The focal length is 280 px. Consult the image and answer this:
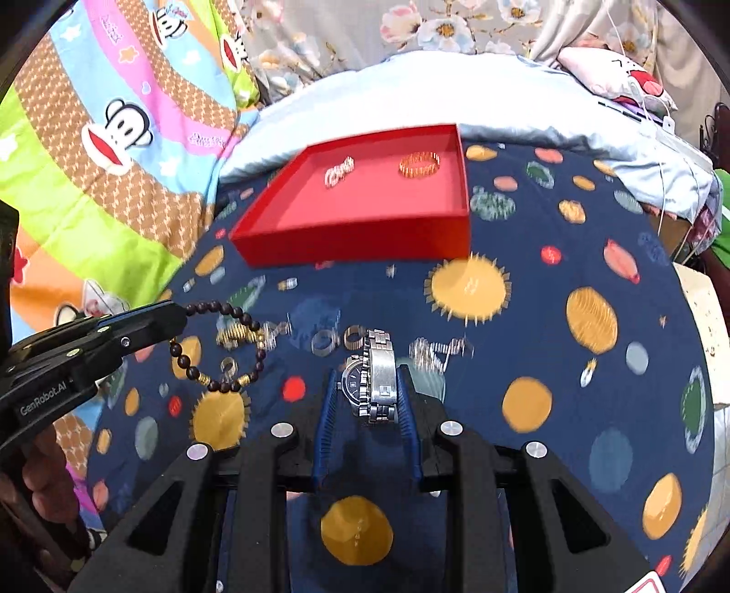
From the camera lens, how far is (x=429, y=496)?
0.450ft

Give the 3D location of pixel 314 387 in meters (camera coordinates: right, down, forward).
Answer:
(-0.039, 0.059, 0.203)

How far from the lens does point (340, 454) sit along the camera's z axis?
0.17m

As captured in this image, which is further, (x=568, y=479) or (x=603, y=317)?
(x=603, y=317)

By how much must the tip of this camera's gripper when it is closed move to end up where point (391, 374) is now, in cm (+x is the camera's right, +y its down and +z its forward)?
(0.9, -0.8, -1.2)

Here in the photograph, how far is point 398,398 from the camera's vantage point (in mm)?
107

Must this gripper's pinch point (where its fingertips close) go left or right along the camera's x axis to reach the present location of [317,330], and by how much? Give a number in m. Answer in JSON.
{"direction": "left", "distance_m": 0.042}

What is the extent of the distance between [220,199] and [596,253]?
2.121ft

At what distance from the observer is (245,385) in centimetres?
21.8

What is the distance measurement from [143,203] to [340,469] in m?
0.58

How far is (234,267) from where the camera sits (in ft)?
1.06

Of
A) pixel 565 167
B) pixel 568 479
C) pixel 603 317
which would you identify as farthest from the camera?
pixel 565 167

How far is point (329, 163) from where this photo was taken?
0.42 meters

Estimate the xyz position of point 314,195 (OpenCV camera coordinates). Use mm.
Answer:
(-74, -157, 374)

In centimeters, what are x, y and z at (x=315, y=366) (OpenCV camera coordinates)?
(-3.9, 4.5, 21.3)

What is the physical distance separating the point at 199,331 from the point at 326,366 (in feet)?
0.55

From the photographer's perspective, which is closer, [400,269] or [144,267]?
[400,269]

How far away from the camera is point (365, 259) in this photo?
259 millimetres

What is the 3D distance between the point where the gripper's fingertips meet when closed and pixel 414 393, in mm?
34

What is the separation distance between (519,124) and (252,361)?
1.635 ft

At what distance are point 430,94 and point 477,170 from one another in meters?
0.36

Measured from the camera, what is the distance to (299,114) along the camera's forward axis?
618 millimetres

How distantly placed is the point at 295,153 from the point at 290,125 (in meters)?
0.20

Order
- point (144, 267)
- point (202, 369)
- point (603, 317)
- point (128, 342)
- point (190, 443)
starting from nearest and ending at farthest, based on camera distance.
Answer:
1. point (128, 342)
2. point (603, 317)
3. point (190, 443)
4. point (202, 369)
5. point (144, 267)

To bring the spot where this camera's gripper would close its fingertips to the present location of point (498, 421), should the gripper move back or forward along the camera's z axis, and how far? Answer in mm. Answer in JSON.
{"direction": "forward", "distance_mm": 23}

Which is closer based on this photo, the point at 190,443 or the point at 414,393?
the point at 414,393

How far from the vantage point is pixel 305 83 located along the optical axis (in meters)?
0.96
